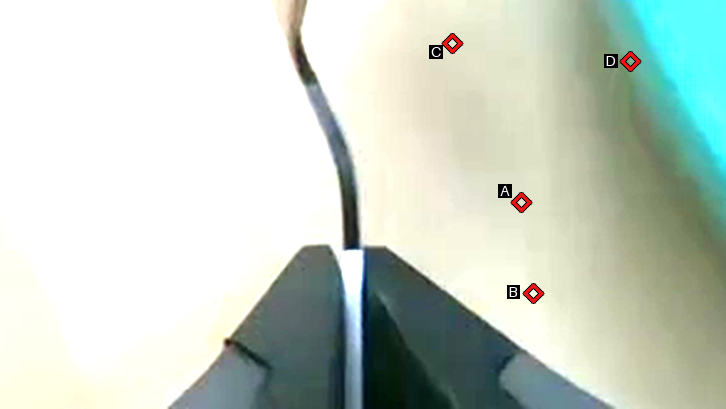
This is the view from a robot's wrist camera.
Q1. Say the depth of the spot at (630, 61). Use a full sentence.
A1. The distance between the camera and the spot at (630, 61) comes out to 14.0 cm.

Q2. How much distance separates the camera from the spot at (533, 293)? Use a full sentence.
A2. The camera is separated from the spot at (533, 293) by 13.6 cm.

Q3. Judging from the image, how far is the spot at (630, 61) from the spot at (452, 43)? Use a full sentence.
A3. The actual distance between the spot at (630, 61) and the spot at (452, 43) is close to 3.0 cm.

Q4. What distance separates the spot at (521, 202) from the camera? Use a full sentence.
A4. The camera is separated from the spot at (521, 202) by 13.7 cm.

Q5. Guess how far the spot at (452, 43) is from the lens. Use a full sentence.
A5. Along the camera's viewing axis, the spot at (452, 43) is 13.8 cm out.

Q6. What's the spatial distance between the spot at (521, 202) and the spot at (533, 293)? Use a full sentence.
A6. Measured point to point, the spot at (521, 202) and the spot at (533, 293) are 1.5 cm apart.

